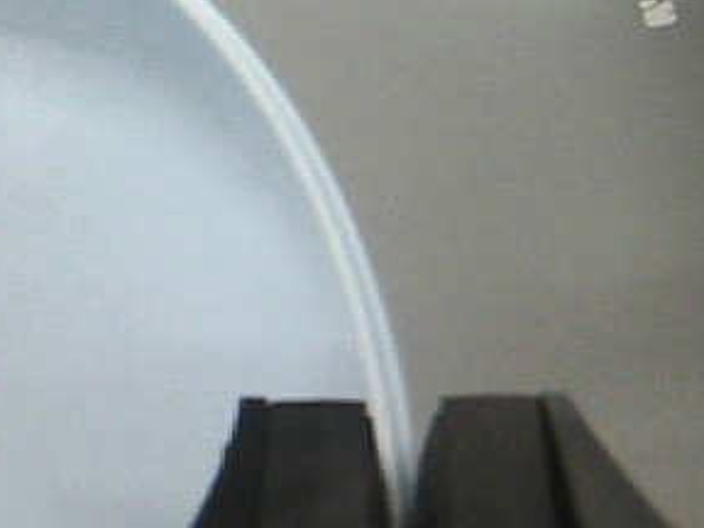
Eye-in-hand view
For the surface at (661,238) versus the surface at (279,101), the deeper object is the surface at (661,238).
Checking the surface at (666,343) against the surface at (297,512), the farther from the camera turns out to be the surface at (666,343).
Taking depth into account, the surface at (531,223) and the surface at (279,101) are 144 cm apart.
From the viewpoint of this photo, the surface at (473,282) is 152 cm away.
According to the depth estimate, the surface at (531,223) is 157 cm from the camera.
